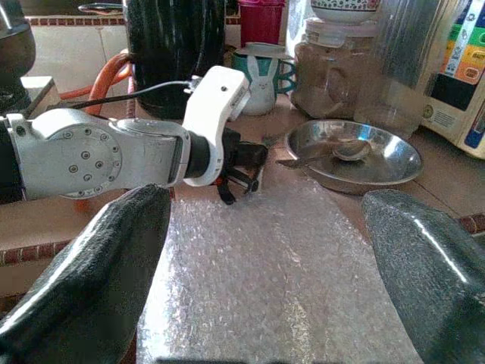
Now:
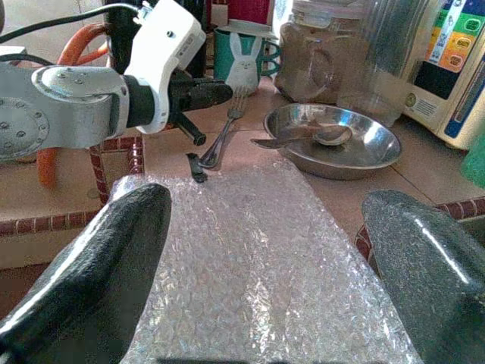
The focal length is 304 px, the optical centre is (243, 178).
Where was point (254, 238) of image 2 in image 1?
[286, 258]
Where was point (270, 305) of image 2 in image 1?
[308, 325]
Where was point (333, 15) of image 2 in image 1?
[347, 34]
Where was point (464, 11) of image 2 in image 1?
[477, 26]
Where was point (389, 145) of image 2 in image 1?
[410, 158]
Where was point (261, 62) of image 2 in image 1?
[277, 81]
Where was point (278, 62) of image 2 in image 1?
[293, 80]
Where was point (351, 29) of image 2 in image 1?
[365, 46]
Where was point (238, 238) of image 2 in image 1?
[271, 258]
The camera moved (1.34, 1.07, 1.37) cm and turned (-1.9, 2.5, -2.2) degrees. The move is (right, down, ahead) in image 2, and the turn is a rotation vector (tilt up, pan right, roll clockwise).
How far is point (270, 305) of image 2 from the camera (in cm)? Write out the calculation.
Match in image 1: (308, 325)
Lens distortion: small
Corrected for the turn = (308, 325) rotated by (1.9, -2.5, 2.2) degrees = (288, 314)
Disparity in x = 288 - 270 = 18 px
Pixels from centre = 288 - 243 = 45 px
Depth = (focal length * move right - pixels from centre * move ahead) / disparity = (304 * 1.34 - 45 * 1.37) / 18 = (407.36 - 61.65) / 18 = 345.71 / 18 = 19.2 cm
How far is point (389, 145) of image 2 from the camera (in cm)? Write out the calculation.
Match in image 1: (410, 158)
Lens distortion: small
Corrected for the turn = (410, 158) rotated by (1.9, -2.5, 2.2) degrees = (394, 154)
Disparity in y = 154 - 145 = 9 px, too small to triangulate
Depth: about 36.8 cm
